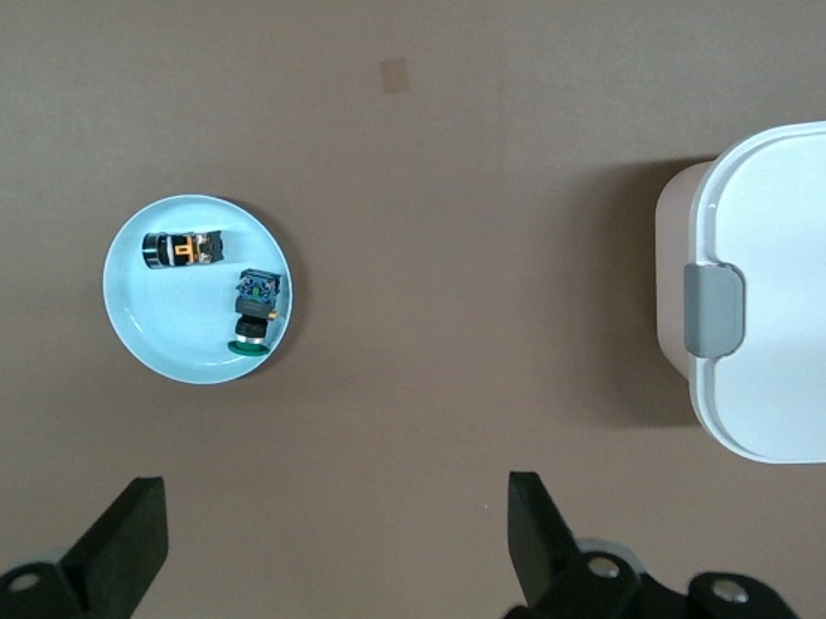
In the pointing direction, the distance still to close between the jaws and the green switch at (x=253, y=308) is 15 in.
To bring the jaws onto the orange switch at (x=183, y=247) vertically in the wrist view, the gripper should travel 2 in up.
Compared with the fingertips, the orange switch at (x=183, y=247) sits off to the side by 7 in left.
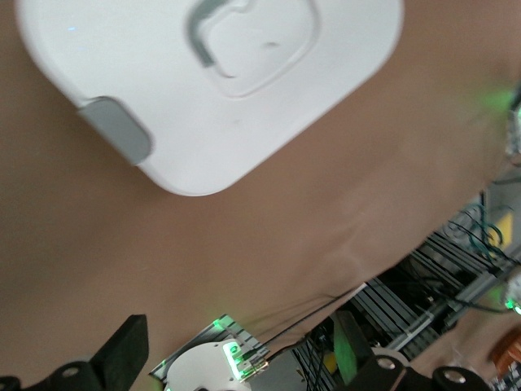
In the pointing direction, the distance still to close between the jaws and the white lidded box at (x=244, y=122) is 7 in.
To bring the jaws onto the white lidded box at (x=244, y=122) vertically in the wrist view, the gripper should travel 5 in up.
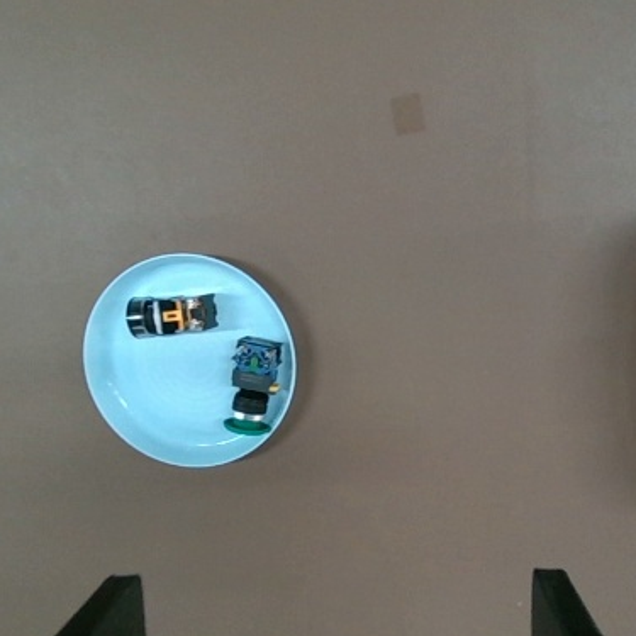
In the pointing direction, the distance still to close between the jaws and the orange switch at (x=173, y=314) is 15 in.
To bring the jaws onto the orange switch at (x=173, y=314) vertically in the wrist view, the gripper should travel 2 in up.
